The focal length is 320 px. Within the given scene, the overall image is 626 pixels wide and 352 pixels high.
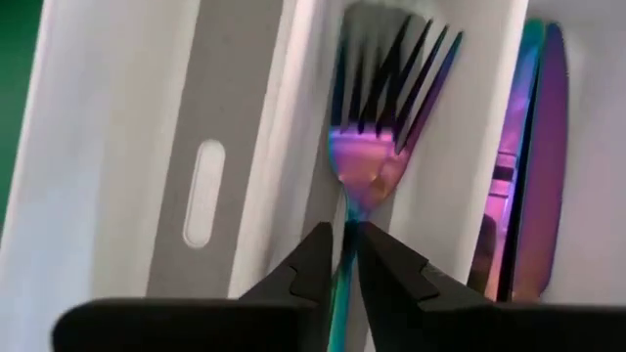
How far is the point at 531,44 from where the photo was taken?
11.8cm

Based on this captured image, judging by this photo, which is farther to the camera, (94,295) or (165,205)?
(165,205)

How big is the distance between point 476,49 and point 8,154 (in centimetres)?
17.7

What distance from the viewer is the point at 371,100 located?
0.10m

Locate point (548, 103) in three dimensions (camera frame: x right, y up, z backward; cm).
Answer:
(8.7, 2.8, -11.7)

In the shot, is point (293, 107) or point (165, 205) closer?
point (293, 107)

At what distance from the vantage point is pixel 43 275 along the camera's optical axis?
0.08m

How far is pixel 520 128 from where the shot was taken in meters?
0.12

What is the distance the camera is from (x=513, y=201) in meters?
0.12

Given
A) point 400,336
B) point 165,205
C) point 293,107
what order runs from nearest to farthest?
point 400,336 → point 293,107 → point 165,205

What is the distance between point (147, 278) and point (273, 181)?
0.08m

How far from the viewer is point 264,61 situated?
12.7cm

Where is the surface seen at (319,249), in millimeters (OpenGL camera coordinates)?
(1, -18, -81)

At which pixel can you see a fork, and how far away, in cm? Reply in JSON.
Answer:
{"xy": [386, 128], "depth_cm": 10.2}

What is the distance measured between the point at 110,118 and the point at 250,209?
0.189 ft

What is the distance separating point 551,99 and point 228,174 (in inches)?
4.97

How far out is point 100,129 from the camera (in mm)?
90

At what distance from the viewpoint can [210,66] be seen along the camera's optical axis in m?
0.13
